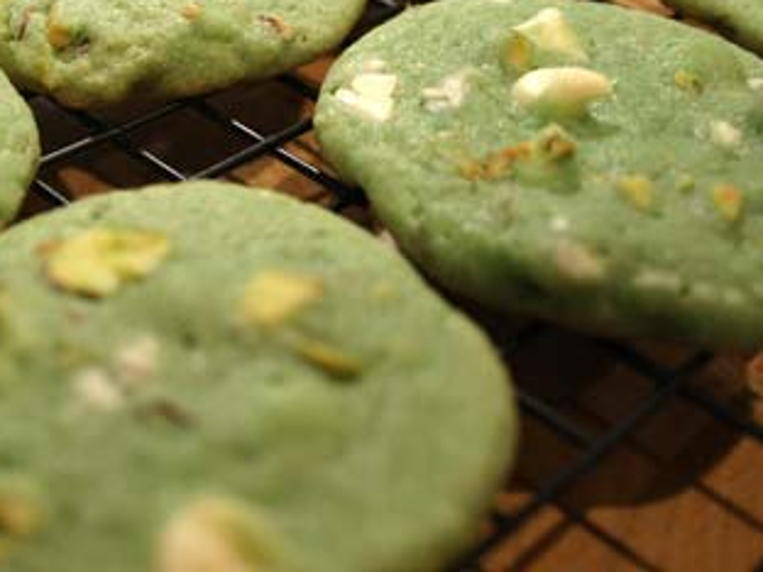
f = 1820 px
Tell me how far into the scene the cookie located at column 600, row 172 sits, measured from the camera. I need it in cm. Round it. 21
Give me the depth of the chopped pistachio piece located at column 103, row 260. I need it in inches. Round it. 8
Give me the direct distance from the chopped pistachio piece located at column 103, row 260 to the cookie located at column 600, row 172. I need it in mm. 60
